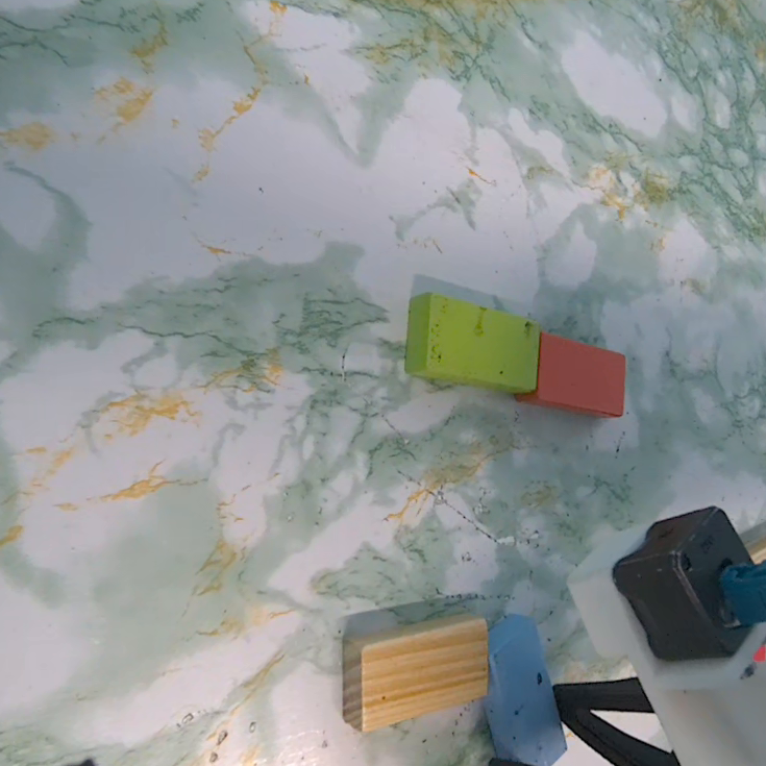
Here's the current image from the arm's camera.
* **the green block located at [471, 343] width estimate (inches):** 1.2
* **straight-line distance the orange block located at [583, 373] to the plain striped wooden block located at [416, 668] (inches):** 5.7
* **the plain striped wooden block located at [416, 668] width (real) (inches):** 1.3
